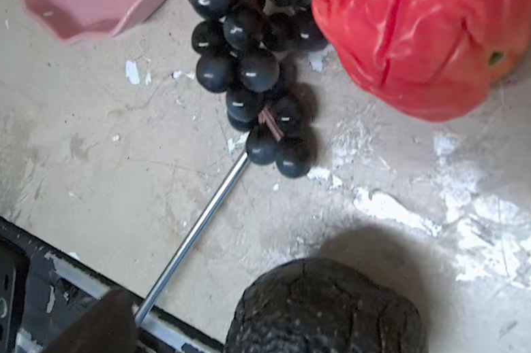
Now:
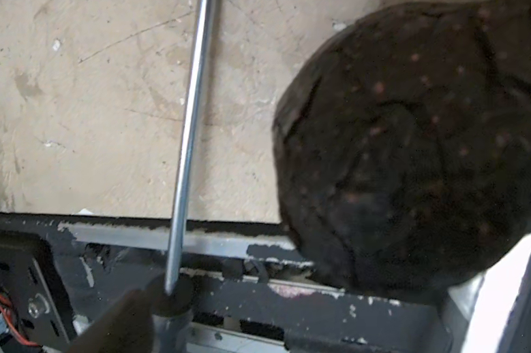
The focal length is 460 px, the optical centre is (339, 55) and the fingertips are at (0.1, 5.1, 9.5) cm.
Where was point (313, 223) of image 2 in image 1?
out of view
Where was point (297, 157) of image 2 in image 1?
[246, 337]
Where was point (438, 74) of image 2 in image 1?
[325, 330]
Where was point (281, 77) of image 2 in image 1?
[254, 248]
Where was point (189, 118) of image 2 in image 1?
[187, 241]
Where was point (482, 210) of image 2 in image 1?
out of view
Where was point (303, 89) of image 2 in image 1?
[262, 298]
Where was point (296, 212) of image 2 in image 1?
out of view
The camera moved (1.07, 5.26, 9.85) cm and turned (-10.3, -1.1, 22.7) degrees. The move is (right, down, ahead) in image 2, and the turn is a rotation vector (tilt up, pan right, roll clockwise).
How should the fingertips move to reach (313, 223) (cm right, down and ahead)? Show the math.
Match in image 1: out of view, so can't triangulate
Depth by eye ≈ 8.7 cm
Right of the camera ≈ -0.5 cm
Down from the camera ≈ 3.0 cm
Offset = (right, down, depth) − fingertips = (-0.5, 3.0, 8.7) − (0.1, 5.1, 9.5) = (-0.6, -2.1, -0.8) cm
Would the fingertips close on that exact spot? no
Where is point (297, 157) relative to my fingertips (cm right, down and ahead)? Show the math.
Match in image 1: (246, 337)
Lens distortion: small, but non-square pixels can throw off triangulation
Depth by eye ≈ 8.8 cm
Right of the camera = (x − centre x) × depth ÷ focal length = (297 − 339) × 8.8 ÷ 460 = -0.8 cm
Down from the camera = (y − centre y) × depth ÷ focal length = (157 − 55) × 8.8 ÷ 460 = 2.0 cm
Offset = (right, down, depth) − fingertips = (-0.8, 2.0, 8.8) − (0.1, 5.1, 9.5) = (-0.9, -3.1, -0.7) cm
Would the fingertips close on that exact spot? no
